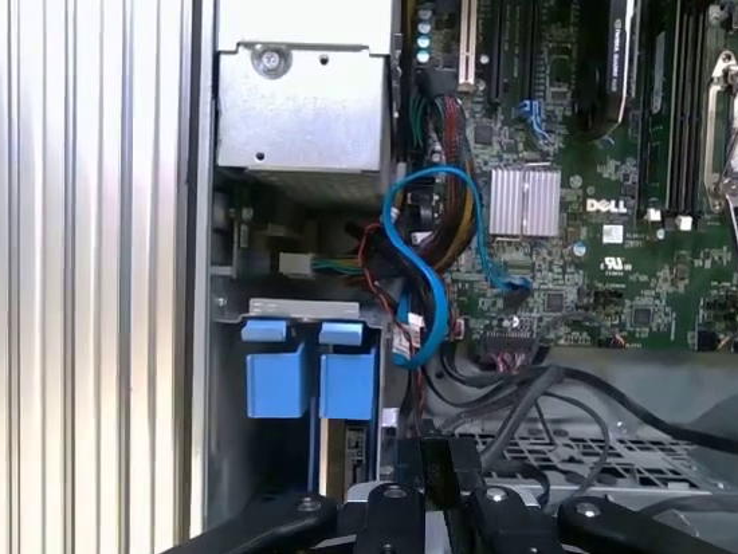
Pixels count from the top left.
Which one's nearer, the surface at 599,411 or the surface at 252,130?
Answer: surface at 252,130
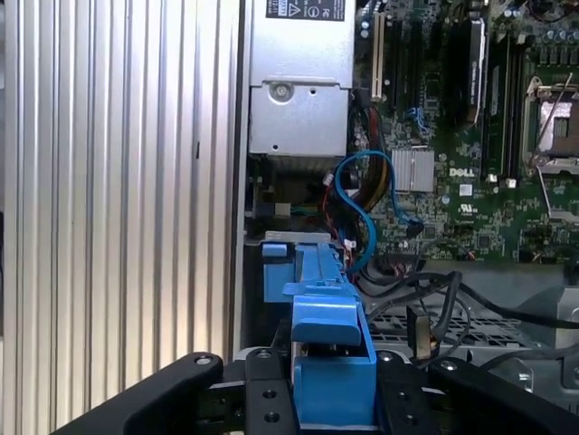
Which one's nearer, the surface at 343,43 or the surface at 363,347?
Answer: surface at 363,347
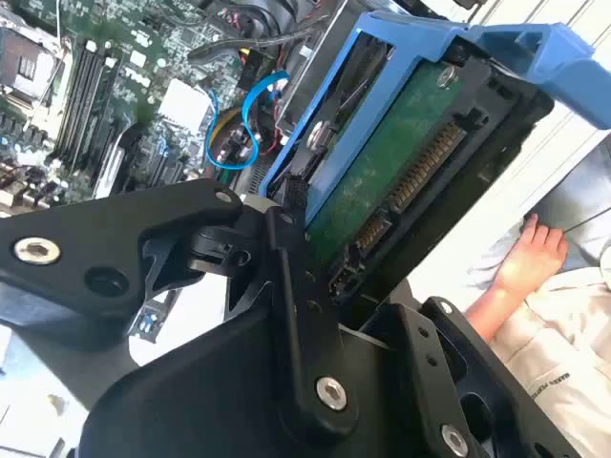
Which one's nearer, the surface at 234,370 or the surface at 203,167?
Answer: surface at 234,370
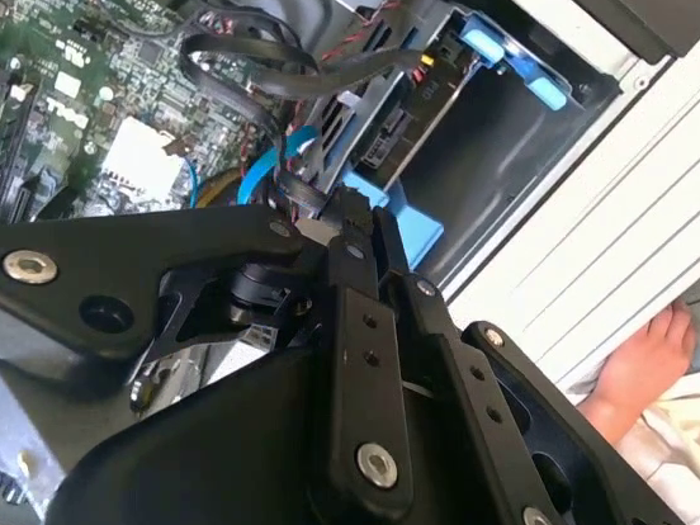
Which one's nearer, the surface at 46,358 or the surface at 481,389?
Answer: surface at 46,358
